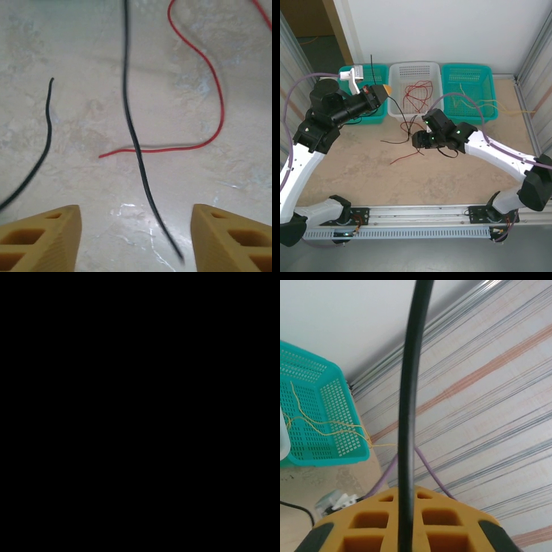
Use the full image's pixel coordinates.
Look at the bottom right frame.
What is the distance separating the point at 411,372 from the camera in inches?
2.01

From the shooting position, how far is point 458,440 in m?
0.80

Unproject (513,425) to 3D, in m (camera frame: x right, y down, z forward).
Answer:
(0.313, 0.032, 0.728)

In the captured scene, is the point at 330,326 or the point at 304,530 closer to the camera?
the point at 304,530

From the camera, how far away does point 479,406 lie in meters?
0.78

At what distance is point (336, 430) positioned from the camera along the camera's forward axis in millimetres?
685

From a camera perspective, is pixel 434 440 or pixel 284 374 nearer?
pixel 284 374

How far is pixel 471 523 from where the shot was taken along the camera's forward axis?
0.06 metres

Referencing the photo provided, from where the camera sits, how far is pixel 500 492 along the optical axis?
0.73m

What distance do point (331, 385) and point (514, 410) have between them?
1.996 ft

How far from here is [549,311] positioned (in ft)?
2.30

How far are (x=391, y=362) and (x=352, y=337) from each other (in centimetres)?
18.4

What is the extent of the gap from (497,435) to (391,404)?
421 mm

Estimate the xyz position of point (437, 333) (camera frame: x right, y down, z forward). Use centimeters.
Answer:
(8.1, -31.6, 85.0)

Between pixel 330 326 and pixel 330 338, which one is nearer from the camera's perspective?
pixel 330 326

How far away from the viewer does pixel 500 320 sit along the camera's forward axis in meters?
0.76

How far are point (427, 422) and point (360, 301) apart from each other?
1.545 ft
